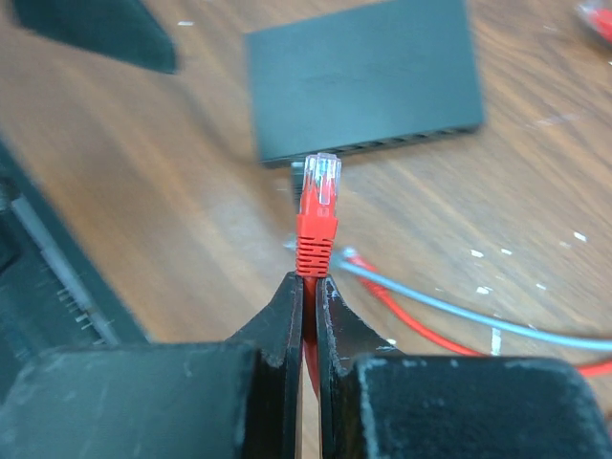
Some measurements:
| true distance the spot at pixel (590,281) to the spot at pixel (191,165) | 30.3 centimeters |
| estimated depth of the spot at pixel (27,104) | 34.2 centimeters |
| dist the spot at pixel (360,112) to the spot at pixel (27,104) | 30.9 centimeters |
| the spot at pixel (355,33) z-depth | 26.3 centimeters |
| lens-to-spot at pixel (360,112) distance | 25.8 centimeters |
